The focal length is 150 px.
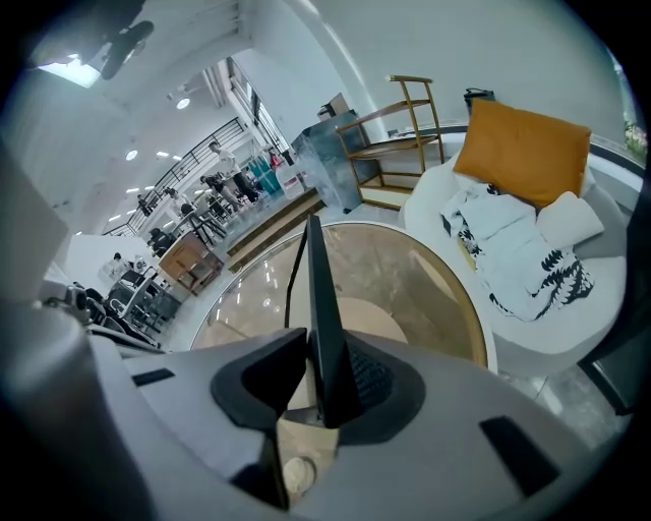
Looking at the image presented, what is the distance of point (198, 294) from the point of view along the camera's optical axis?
1975mm

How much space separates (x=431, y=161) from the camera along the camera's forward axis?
0.845 m

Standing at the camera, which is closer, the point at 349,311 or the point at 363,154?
the point at 349,311

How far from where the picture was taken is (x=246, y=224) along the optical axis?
7.577ft

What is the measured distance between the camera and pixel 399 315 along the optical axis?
354mm

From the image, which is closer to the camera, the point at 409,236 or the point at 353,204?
the point at 409,236

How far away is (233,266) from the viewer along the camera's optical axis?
1688mm

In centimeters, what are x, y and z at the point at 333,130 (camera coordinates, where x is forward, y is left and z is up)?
(102.2, -7.1, 99.3)

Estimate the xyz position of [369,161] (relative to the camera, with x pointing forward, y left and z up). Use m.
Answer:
(1.247, -0.416, 0.865)

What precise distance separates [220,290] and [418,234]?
2.006 metres

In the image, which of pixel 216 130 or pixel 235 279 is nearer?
pixel 235 279

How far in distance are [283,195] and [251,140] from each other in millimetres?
5504

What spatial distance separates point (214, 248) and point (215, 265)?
1.690 ft

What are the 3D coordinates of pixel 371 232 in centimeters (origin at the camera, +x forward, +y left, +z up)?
(32.6, -10.4, 5.1)

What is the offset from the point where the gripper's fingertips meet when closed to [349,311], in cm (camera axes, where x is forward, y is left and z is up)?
(37.7, -8.9, -13.0)

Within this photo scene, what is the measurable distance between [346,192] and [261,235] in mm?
1186

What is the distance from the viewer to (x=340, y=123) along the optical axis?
39.78 inches

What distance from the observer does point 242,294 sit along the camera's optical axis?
46.1cm

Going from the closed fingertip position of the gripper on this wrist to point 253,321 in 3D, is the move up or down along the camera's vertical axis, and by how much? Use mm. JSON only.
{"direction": "down", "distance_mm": 168}

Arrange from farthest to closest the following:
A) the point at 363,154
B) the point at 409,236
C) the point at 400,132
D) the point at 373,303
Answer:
the point at 400,132
the point at 363,154
the point at 373,303
the point at 409,236

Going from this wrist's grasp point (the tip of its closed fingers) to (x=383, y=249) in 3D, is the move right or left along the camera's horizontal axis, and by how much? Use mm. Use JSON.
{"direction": "right", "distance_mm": 133}

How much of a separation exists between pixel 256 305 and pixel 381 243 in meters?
0.434

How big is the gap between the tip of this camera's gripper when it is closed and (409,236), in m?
0.220

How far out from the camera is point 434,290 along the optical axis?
0.199 metres

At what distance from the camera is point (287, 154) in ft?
6.997

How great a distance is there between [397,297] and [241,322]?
0.471 metres

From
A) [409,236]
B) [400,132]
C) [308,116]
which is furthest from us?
[308,116]
